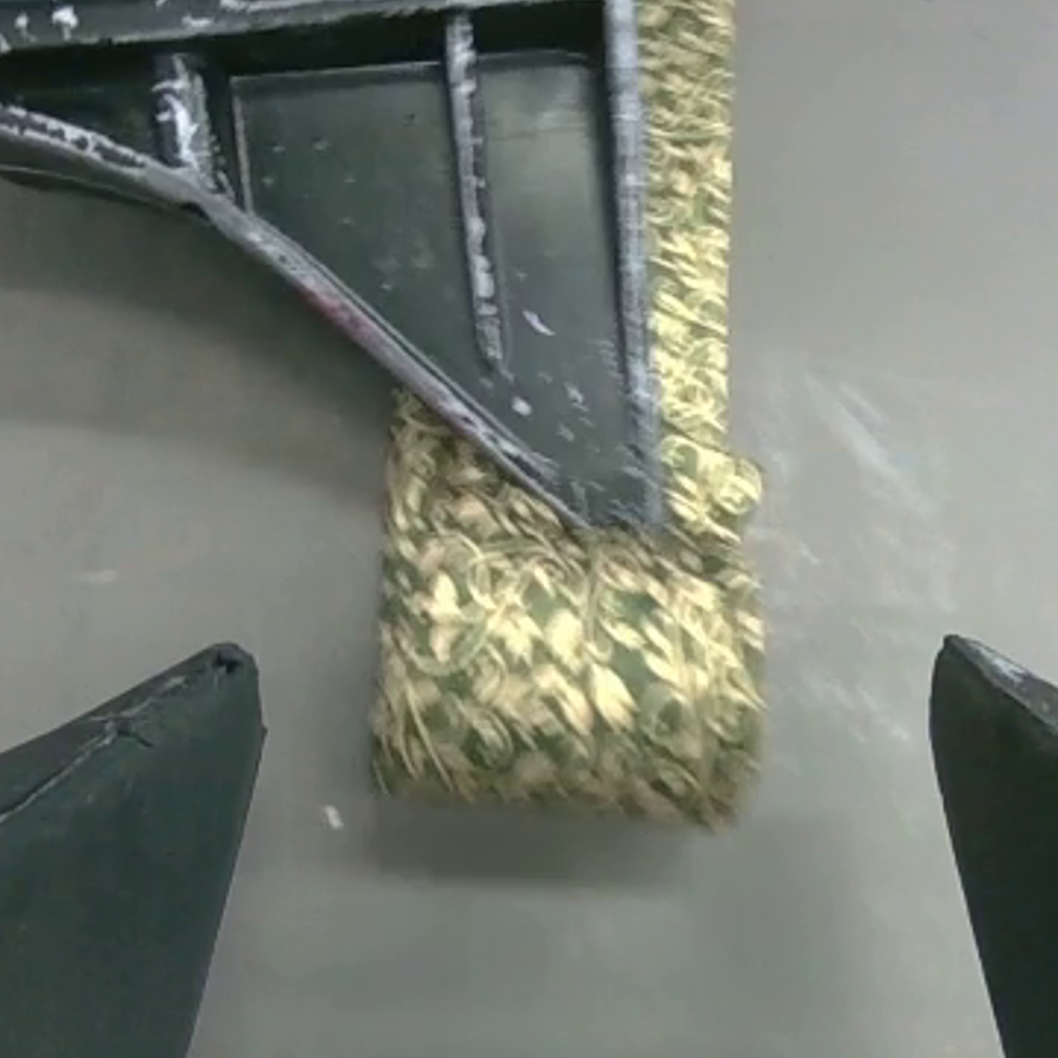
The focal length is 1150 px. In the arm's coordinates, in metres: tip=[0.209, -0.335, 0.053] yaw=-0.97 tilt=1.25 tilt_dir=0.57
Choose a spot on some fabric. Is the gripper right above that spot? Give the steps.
Fabric: pixel (571, 668)
Going straight down, the gripper lands at: (585, 688)
Offset right in the picture ≈ -0.001 m
Offset up in the picture ≈ 0.003 m
Picture right, in the arm's axes = (cos(yaw), sin(yaw)) = (cos(-0.97), sin(-0.97)) = (0.565, -0.825)
Picture up, in the arm's axes = (-sin(yaw), cos(yaw)) = (0.825, 0.565)
Move = offset right × picture right + offset up × picture up = -0.001 × (0.565, -0.825) + 0.003 × (0.825, 0.565) = (0.002, 0.003) m
New position = tip + move = (0.209, -0.335) + (0.002, 0.003) = (0.211, -0.332) m
Distance to move = √(0.002² + 0.003²) = 0.004 m
Lined up (within 0.02 m)? 0.004 < 0.02, so yes
